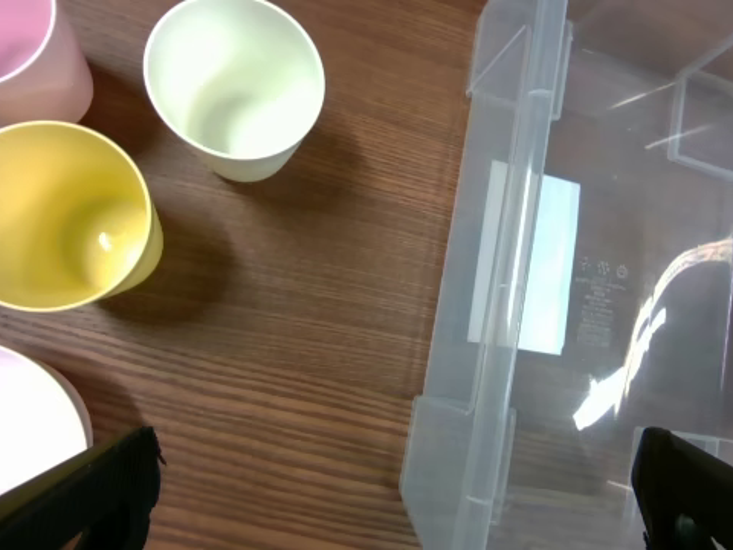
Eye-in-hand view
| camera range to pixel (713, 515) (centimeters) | 6.8 |
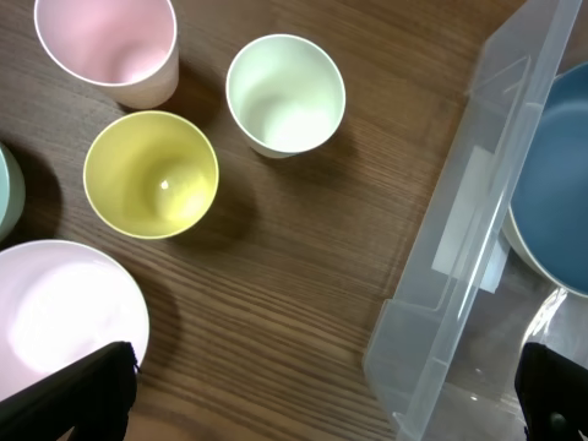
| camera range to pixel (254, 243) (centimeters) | 33.5 |
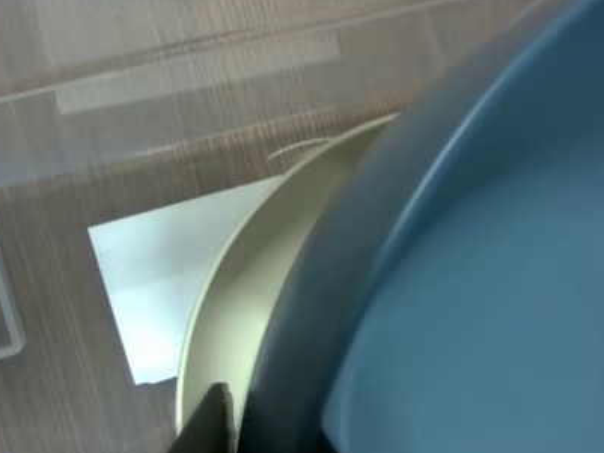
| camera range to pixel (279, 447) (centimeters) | 6.8 |
